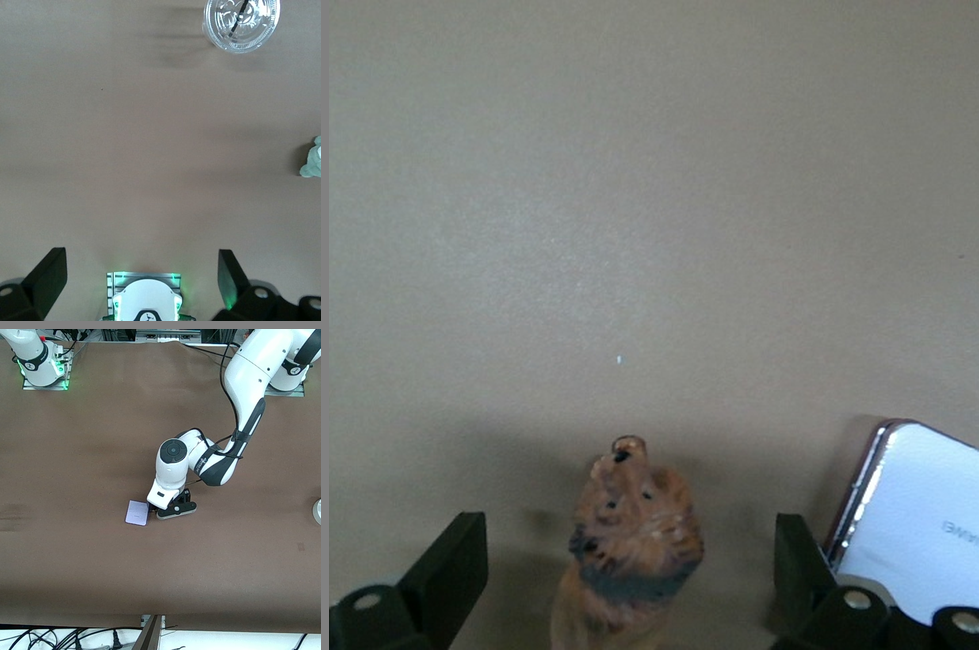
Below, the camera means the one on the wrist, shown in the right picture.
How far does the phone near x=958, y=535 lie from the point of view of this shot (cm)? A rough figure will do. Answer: approx. 18 cm
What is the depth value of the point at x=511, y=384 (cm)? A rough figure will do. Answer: approx. 19 cm
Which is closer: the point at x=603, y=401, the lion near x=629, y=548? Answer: the lion near x=629, y=548
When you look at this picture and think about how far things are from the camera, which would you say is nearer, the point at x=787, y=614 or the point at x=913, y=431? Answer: the point at x=787, y=614
